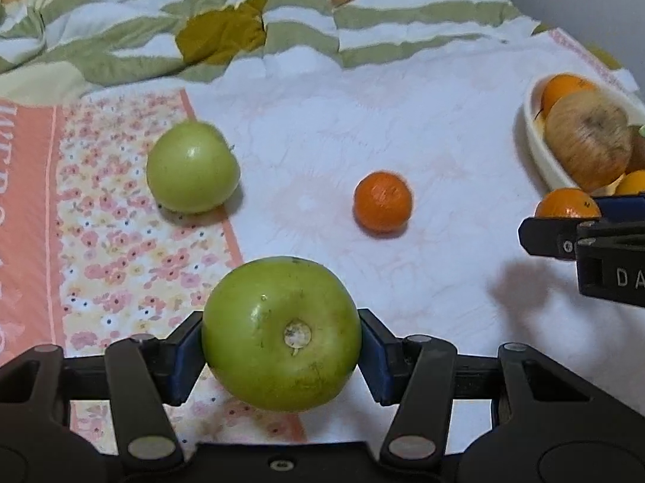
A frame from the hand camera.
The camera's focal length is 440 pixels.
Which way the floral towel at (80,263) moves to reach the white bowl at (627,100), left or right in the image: right.
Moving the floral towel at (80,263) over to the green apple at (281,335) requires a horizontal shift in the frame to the right.
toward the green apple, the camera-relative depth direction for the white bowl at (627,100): closer
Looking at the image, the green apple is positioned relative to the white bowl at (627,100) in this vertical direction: down.
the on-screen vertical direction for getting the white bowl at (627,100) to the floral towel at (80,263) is down
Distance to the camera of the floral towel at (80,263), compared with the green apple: farther.
